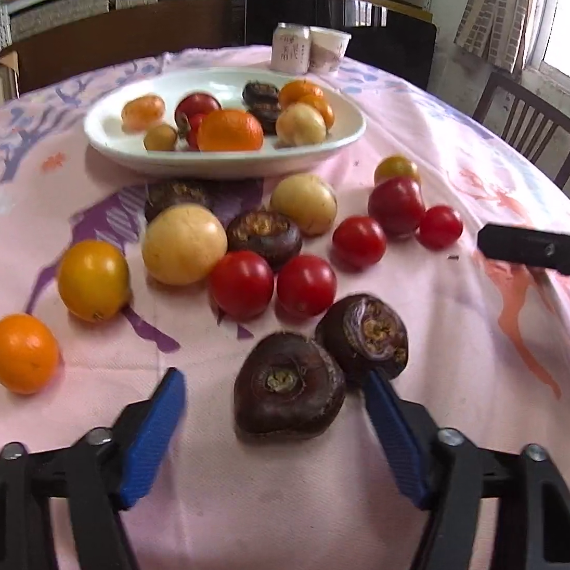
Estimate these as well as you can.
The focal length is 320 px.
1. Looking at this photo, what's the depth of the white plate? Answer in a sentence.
The white plate lies at roughly 33.0 cm from the camera.
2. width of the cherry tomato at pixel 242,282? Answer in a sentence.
For the cherry tomato at pixel 242,282, the width is 3.0 cm.
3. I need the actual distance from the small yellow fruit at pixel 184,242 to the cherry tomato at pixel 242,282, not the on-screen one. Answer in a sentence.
From the small yellow fruit at pixel 184,242 to the cherry tomato at pixel 242,282 it is 3.2 cm.
